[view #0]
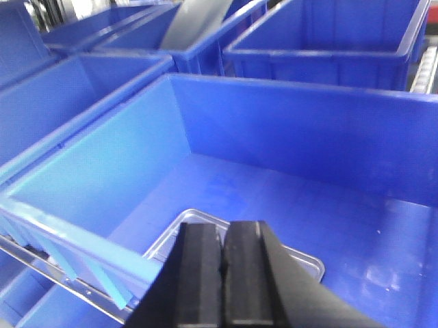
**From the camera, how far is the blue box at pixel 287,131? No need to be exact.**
approx. 52 cm

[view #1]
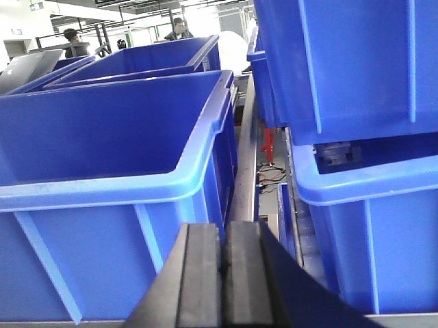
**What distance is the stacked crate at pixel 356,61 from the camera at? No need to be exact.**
approx. 25 cm

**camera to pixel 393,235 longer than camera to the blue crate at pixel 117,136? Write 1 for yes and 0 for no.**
0

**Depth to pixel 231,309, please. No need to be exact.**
approx. 7 cm

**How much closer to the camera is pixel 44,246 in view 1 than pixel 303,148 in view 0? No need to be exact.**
23 cm

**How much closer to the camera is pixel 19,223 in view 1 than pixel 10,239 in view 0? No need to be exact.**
31 cm

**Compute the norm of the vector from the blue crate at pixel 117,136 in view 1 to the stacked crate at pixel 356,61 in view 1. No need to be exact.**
approx. 47 cm

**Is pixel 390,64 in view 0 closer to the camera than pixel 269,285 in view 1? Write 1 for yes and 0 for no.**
0

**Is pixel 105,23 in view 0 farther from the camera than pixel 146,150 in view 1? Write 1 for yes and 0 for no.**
1

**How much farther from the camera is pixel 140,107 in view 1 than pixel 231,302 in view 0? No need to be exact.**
50 cm

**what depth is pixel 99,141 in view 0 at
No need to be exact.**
approx. 51 cm

